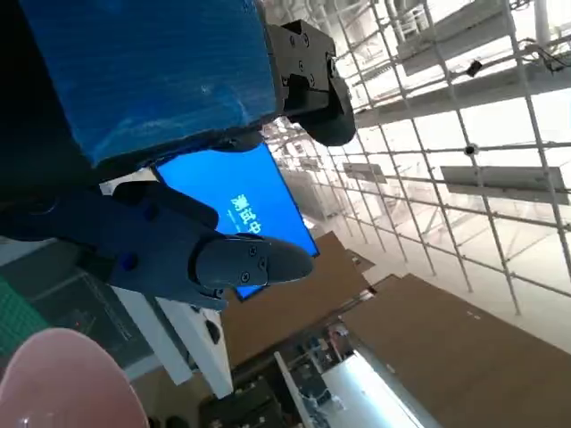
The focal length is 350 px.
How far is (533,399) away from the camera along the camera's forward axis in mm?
1972

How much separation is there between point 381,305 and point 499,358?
103.1 cm

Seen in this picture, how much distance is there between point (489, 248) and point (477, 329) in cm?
111.1

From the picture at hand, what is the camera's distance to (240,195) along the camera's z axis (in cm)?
119.1

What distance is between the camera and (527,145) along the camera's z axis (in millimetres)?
2520

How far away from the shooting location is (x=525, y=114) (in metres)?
2.485

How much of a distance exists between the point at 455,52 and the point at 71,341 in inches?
126.90

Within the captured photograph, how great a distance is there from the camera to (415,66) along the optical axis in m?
3.212

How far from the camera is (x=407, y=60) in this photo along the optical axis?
326.4cm

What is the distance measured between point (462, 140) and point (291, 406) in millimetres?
2660

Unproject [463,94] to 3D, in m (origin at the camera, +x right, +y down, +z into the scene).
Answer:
(1.463, -0.999, 2.834)

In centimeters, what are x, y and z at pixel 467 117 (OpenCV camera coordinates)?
(156.6, -84.5, 296.2)

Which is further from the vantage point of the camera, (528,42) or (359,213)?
(359,213)

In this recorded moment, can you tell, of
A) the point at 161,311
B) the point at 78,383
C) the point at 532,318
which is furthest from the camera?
the point at 532,318

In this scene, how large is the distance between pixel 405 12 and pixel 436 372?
2959 mm

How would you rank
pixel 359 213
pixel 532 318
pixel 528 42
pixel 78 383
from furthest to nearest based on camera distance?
pixel 359 213, pixel 532 318, pixel 528 42, pixel 78 383

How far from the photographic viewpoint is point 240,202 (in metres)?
1.193

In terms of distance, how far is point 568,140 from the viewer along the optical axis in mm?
2291

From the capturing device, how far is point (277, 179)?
1.231 m

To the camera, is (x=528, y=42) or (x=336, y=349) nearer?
(x=528, y=42)

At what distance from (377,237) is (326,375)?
2.394 m

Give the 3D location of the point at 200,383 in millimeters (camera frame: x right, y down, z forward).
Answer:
(-749, 1495, 3100)

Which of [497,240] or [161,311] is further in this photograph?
[497,240]
